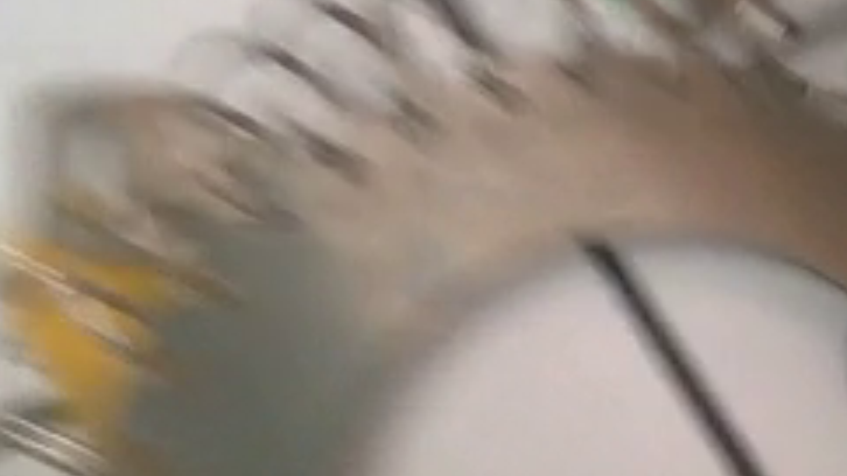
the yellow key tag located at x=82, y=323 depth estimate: 16.8 cm.
